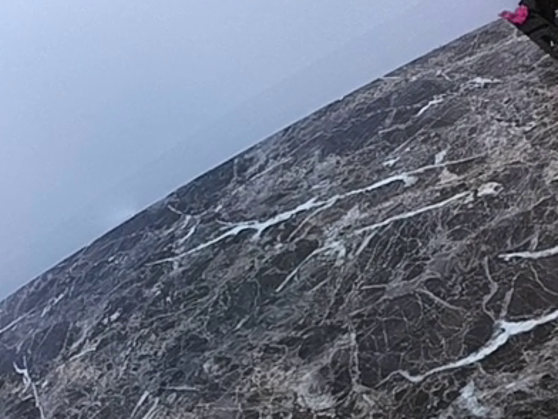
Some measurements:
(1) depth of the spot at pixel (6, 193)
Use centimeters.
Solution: 60.7 centimeters
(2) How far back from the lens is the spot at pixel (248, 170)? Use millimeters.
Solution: 490 millimeters
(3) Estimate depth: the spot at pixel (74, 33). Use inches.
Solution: 18.8 inches
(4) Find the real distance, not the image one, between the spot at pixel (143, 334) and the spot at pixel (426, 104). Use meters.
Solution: 0.309 meters
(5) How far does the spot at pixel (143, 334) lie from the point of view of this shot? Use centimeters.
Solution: 39.5 centimeters
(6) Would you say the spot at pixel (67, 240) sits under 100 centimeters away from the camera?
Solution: yep
